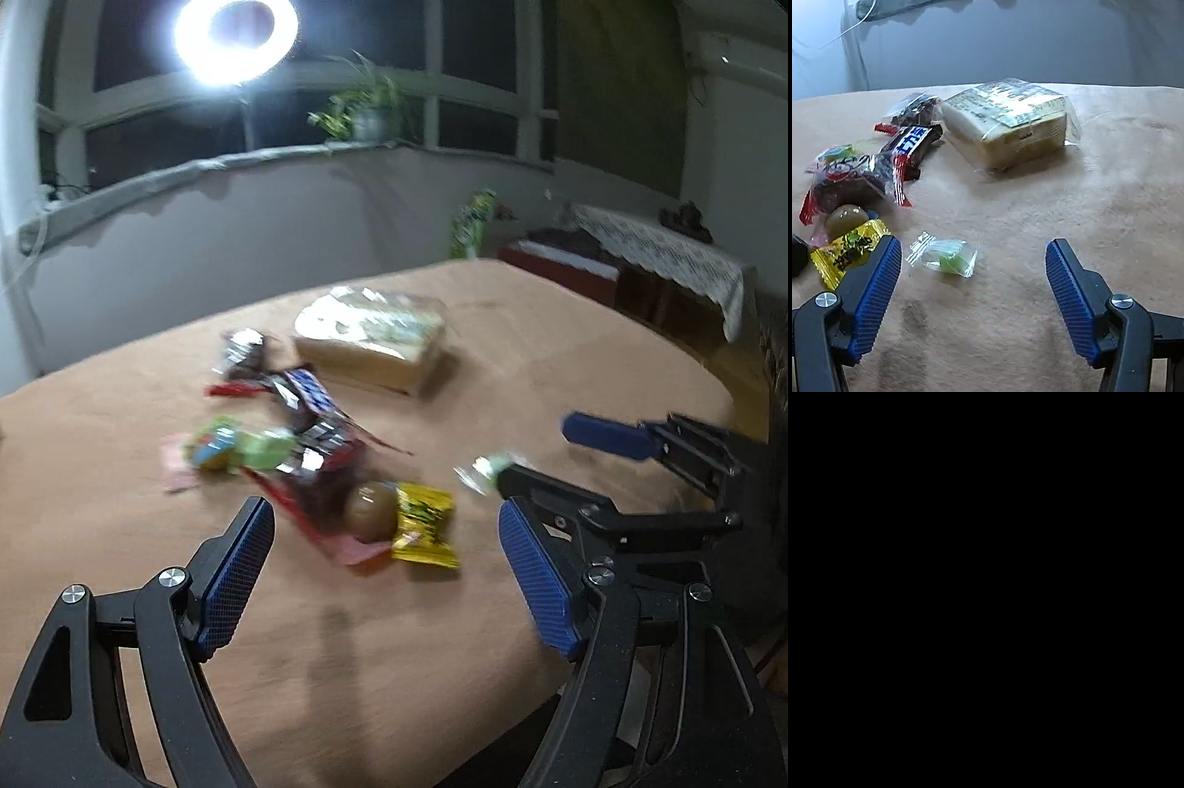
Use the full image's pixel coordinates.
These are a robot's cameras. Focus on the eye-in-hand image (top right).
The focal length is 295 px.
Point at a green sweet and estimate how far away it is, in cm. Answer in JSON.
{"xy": [945, 261], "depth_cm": 13.8}
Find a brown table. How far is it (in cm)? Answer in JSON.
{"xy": [1135, 200], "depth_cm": 17.1}
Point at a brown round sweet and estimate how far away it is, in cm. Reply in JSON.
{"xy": [845, 221], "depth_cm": 15.9}
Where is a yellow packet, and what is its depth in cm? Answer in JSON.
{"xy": [847, 250], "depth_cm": 14.2}
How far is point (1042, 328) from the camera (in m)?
0.108
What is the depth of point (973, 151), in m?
0.226
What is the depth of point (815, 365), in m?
0.048
